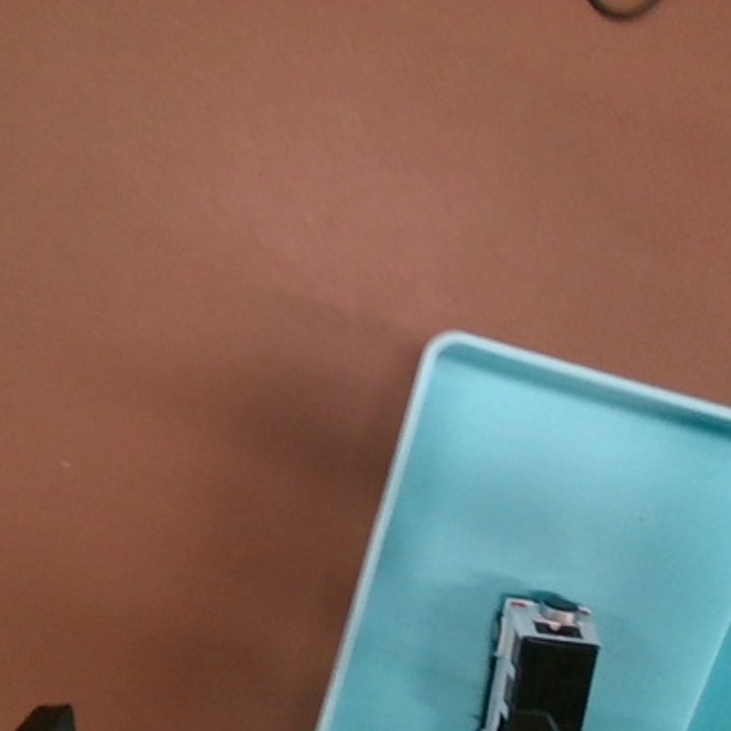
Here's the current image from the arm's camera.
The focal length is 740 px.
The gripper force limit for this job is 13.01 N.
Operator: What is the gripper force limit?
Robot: 13.01 N
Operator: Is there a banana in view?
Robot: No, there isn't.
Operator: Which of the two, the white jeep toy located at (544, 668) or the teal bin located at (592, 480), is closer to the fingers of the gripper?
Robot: white jeep toy
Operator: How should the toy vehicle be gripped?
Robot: Close the gripper gently across its two long sides and lift it straight up.
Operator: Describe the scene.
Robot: A light blue tray sits on a plain brown surface at the lower right. Inside it is a small white and black toy vehicle, partly cut off by the bottom edge. Small parts of dark objects show at the top right and bottom left edges.
